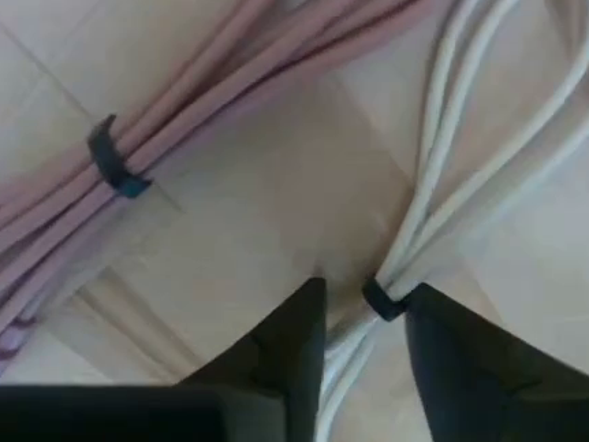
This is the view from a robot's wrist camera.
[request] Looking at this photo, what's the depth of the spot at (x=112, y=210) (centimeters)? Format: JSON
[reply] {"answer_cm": 8.5}
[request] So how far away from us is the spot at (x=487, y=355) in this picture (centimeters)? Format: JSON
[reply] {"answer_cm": 6.6}
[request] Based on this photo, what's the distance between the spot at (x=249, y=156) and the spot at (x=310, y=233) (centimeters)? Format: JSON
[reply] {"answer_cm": 2.2}
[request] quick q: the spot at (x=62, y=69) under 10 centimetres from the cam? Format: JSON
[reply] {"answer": true}
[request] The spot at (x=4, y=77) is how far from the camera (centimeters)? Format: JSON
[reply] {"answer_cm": 7.6}
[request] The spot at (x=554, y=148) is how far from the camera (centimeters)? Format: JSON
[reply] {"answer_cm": 8.7}
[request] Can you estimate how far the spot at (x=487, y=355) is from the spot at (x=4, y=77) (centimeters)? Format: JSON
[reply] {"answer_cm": 8.9}
